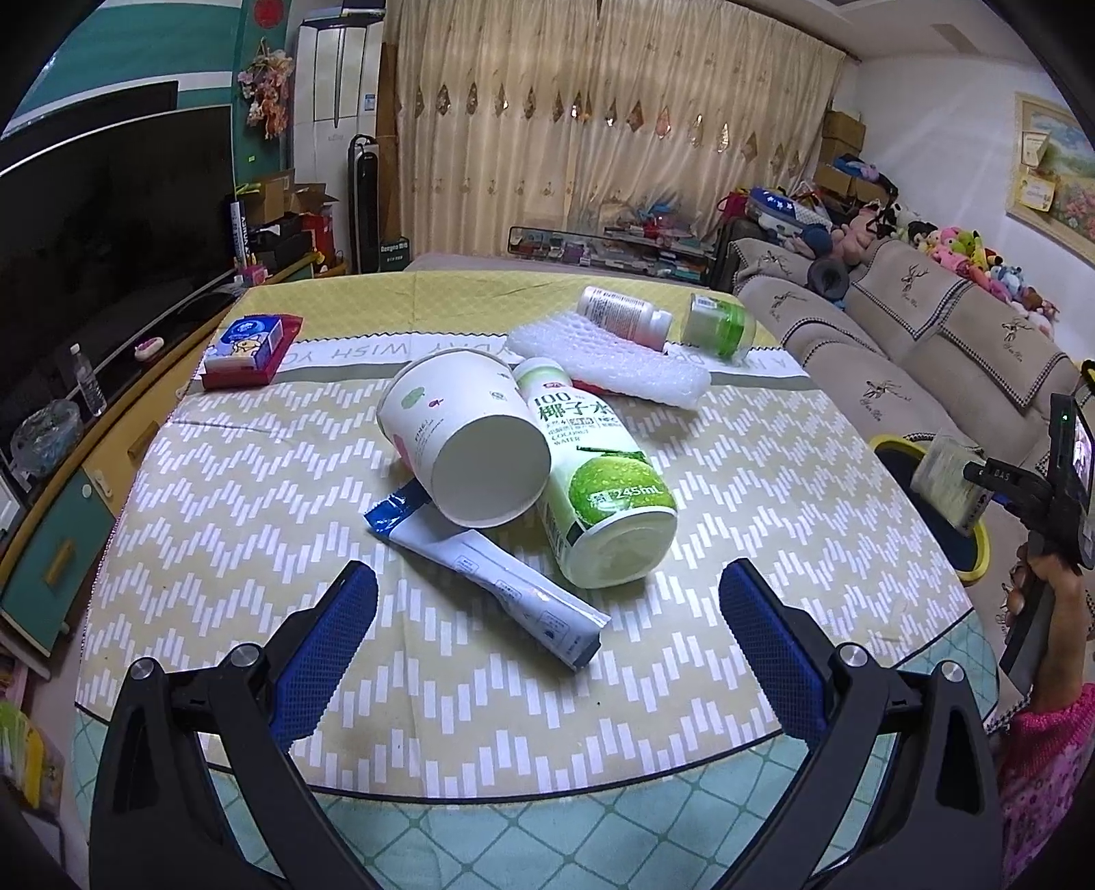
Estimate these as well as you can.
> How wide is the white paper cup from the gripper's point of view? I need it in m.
0.058 meters.
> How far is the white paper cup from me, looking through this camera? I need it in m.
0.168 meters.
